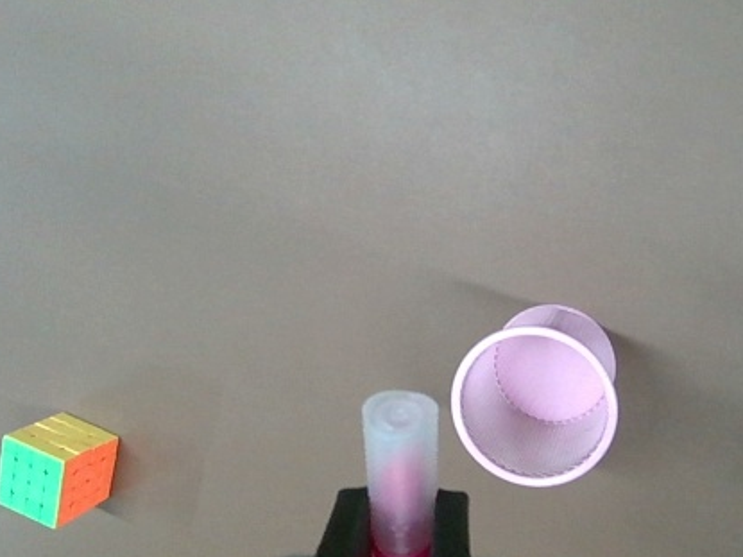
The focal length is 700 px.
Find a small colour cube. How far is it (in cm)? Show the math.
Position in the image: (56, 471)
Endpoints: (48, 527), (65, 412)
Size in pixels = sqrt((65 - 48)^2 + (527 - 412)^2) = 116 px
Actual size: about 9.5 cm
Distance from the camera = focal length * actual size / size in pixels = 700 * 9.5 / 116 = 57.3 cm
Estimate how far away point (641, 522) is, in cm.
46.8
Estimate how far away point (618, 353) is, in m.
0.454
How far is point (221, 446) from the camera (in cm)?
55.0
